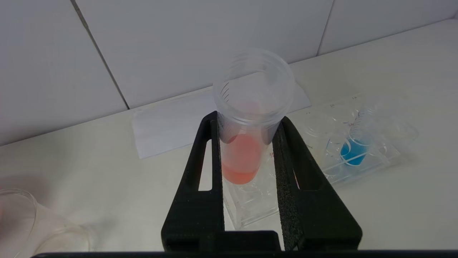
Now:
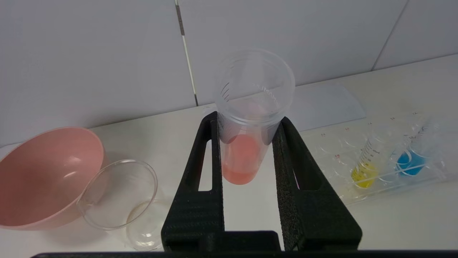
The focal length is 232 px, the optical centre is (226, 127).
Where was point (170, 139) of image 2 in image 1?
[93, 153]
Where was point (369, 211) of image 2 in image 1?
hidden
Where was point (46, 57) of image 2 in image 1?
out of view
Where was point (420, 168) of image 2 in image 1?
[363, 157]
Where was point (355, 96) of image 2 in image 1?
[300, 85]
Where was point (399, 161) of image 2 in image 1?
[342, 151]
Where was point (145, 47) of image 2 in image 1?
[38, 45]
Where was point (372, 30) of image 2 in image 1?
[309, 13]
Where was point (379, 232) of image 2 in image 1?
hidden
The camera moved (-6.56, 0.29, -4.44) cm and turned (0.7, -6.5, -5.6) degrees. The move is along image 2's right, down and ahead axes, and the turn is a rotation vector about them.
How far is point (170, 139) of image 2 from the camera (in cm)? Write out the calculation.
Match in image 1: (93, 153)
Lens distortion: small
Without the rotation = (93, 153) rotated by (-0.7, 6.5, 5.6) degrees = (124, 143)
Disparity in x = 124 − 170 = -46 px
Pixels from centre = 124 − 226 = -102 px
Depth = (focal length × move right − pixels from centre × move ahead) / disparity = (232 × (-6.56) − (-102) × (-4.44)) / (-46) = (-1521.92 − 452.88) / (-46) = -1974.8 / (-46) = 42.9 cm
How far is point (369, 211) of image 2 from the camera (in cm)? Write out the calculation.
Match in image 1: hidden, so can't triangulate
Estimated depth ≈ 32.1 cm
